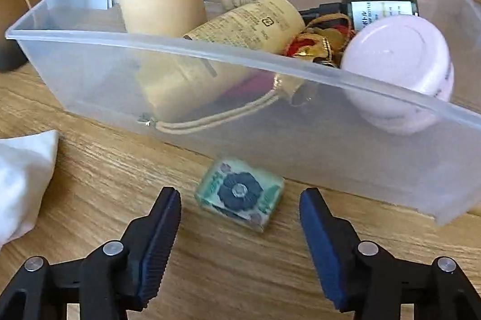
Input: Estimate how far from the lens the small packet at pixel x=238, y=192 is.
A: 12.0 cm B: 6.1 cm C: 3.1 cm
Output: A
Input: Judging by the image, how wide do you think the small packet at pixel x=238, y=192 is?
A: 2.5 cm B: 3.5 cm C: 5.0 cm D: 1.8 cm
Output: B
